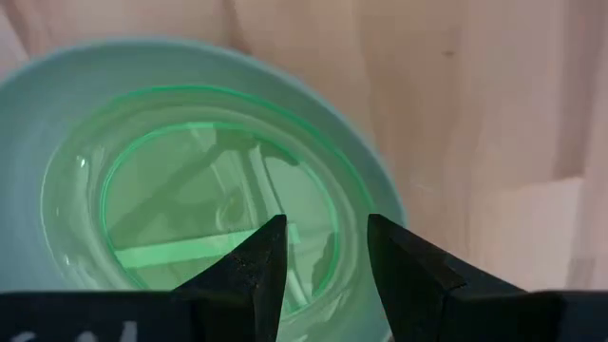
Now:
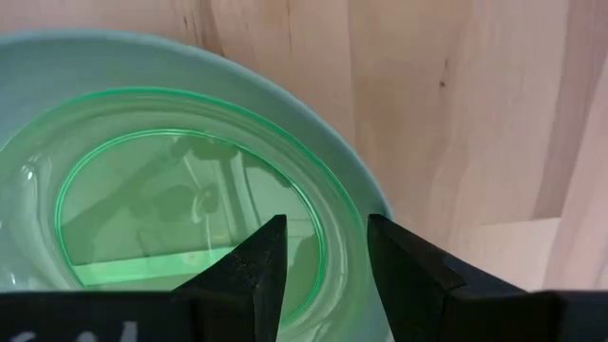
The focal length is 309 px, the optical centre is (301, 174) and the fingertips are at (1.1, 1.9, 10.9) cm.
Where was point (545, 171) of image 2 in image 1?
[561, 130]
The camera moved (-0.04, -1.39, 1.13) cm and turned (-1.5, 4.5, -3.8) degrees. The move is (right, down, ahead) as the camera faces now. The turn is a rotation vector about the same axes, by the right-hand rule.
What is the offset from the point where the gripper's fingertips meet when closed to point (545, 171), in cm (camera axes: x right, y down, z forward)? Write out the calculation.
Match in image 1: (561, 130)
Lens distortion: small
Corrected for the turn = (561, 130) rotated by (1.5, -4.5, 3.8) degrees = (525, 140)
Parallax in y = 140 - 171 = -31 px
Pixels from centre = 140 - 174 = -34 px
Depth = (focal length × move down - pixels from centre × move ahead) / parallax = (309 × (-1.39) - (-34) × 1.13) / (-31) = (-429.51 - (-38.42)) / (-31) = -391.09 / (-31) = 12.6 cm
Right of the camera ≈ 10.1 cm
Down from the camera ≈ -0.1 cm
Offset = (right, down, depth) - fingertips = (10.1, -0.1, 12.6) - (1.1, 1.9, 10.9) = (9.0, -2.0, 1.7) cm
Between the fingers? no
